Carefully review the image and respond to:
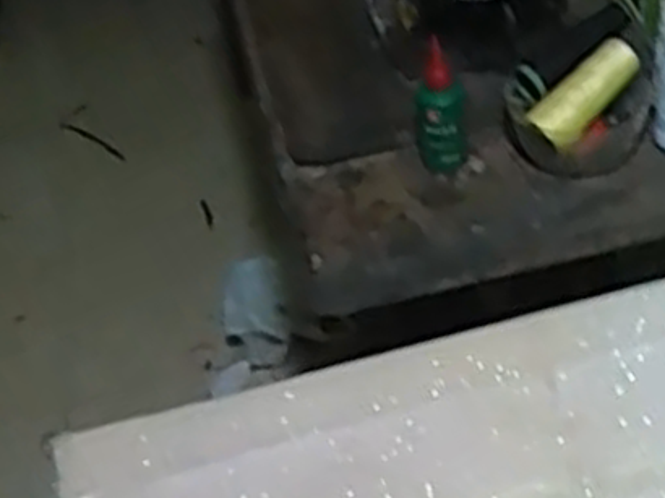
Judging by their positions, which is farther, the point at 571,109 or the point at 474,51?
the point at 474,51

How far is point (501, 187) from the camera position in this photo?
0.968m

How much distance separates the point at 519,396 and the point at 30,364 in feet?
4.289

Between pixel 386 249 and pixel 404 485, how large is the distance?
9.56 inches

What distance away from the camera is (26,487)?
5.600 ft

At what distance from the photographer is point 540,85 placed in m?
0.964

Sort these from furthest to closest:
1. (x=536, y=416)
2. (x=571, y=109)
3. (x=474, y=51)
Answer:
(x=474, y=51), (x=571, y=109), (x=536, y=416)

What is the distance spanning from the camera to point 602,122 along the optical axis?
949 millimetres

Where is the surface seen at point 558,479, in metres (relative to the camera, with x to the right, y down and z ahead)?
(0.144, 0.147, 0.739)

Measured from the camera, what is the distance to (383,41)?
1.123m

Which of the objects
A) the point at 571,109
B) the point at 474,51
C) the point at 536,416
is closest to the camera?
the point at 536,416

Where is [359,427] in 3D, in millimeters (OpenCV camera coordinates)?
(18, 118, 782)

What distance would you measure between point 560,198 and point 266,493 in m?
0.381

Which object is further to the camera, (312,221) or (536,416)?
(312,221)

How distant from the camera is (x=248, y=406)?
0.813 meters

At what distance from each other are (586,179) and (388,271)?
21.2cm

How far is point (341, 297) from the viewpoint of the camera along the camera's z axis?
0.915 metres

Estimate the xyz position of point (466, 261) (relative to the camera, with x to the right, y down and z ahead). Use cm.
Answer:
(10.4, 1.0, 90.1)

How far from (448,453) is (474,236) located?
219mm

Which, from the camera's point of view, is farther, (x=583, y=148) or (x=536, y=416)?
(x=583, y=148)

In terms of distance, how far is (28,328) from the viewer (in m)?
2.036

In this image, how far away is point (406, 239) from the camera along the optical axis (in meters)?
0.943

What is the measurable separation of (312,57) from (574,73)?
0.892 feet
